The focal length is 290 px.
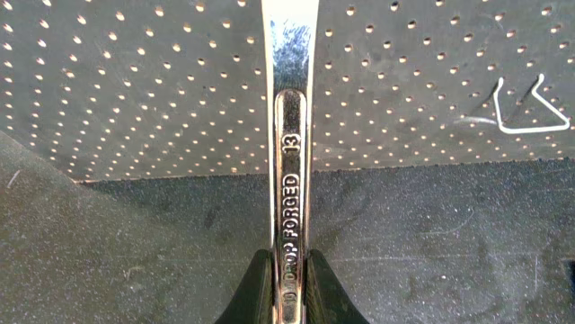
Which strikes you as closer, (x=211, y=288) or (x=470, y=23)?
(x=470, y=23)

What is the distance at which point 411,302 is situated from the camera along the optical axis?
25.5 centimetres

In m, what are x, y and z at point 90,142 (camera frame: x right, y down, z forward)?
(-0.193, -0.020, 0.292)

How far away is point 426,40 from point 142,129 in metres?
0.247

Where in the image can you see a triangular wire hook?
(533, 130)

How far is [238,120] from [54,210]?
0.268 m

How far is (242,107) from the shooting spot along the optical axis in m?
0.247

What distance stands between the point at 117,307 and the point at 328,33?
312mm

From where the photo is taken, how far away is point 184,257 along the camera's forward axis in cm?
30.0

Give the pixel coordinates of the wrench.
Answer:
[289,135]

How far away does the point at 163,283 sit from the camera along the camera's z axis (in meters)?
0.290

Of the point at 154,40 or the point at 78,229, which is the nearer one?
the point at 154,40

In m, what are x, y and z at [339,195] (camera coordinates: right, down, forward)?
(0.062, 0.035, 0.312)

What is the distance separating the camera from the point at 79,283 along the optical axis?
30.1 cm

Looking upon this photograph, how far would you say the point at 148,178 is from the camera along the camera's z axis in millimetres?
350

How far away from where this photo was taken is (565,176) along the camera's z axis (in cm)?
29.1

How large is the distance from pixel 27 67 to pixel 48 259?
215 mm

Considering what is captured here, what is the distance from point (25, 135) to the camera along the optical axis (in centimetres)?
28.4
